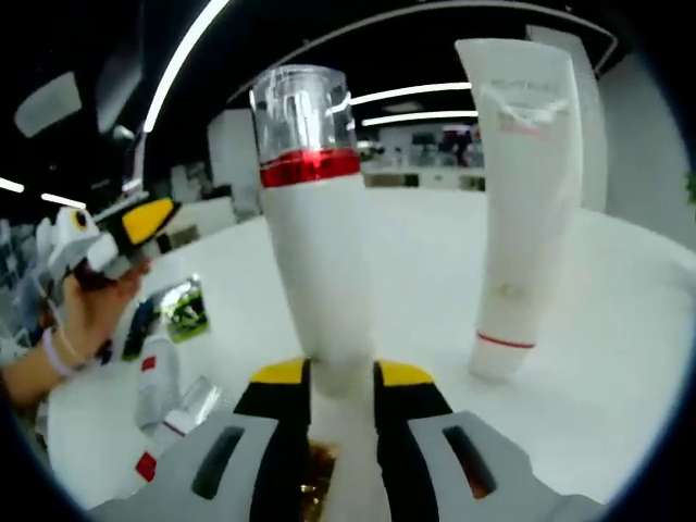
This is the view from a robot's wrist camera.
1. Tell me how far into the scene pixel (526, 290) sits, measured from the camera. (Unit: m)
0.080 m
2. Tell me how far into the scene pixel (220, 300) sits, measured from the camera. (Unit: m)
0.243 m
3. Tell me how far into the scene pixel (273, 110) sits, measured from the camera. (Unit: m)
0.065 m
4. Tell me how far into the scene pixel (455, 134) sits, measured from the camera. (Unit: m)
3.888 m
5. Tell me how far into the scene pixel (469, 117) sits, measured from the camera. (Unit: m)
3.602 m
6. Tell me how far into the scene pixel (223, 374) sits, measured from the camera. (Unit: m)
0.141 m
